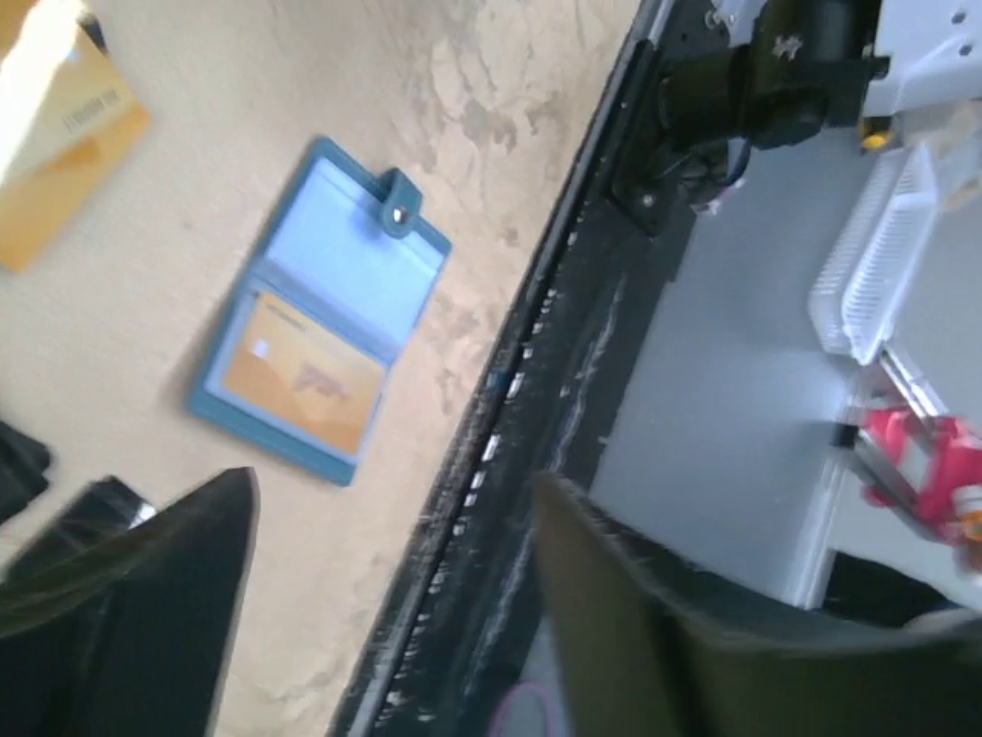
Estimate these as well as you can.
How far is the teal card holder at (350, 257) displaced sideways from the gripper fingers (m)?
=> left: 0.03 meters
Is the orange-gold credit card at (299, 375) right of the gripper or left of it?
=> left
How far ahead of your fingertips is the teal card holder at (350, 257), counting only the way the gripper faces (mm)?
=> 201 millimeters
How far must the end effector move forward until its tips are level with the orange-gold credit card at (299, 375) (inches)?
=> 6 inches
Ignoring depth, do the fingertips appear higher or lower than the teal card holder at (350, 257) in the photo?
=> lower
